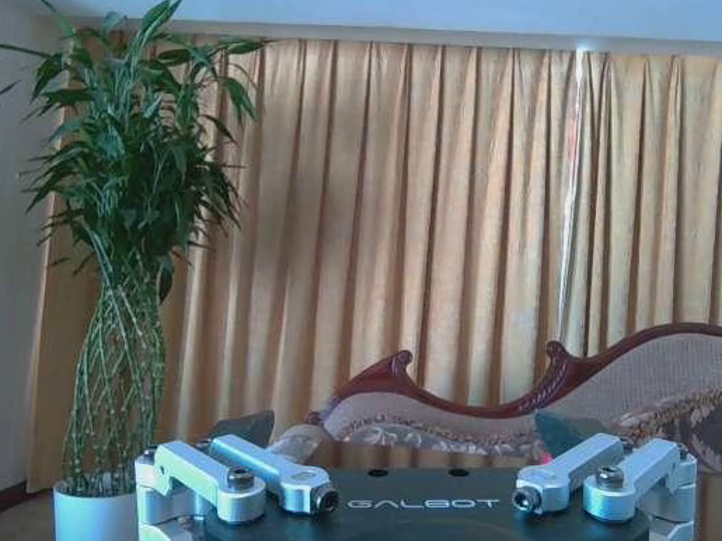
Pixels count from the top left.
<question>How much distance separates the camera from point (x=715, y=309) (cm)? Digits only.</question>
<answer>251.3</answer>
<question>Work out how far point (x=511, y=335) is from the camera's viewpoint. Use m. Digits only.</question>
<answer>2.545</answer>
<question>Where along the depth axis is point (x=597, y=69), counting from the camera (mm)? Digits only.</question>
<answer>2641</answer>
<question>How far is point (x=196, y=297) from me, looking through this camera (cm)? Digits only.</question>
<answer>268.2</answer>
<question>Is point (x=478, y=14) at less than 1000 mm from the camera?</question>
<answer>no</answer>
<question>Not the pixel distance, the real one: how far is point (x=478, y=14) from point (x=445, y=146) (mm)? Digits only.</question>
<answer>596</answer>
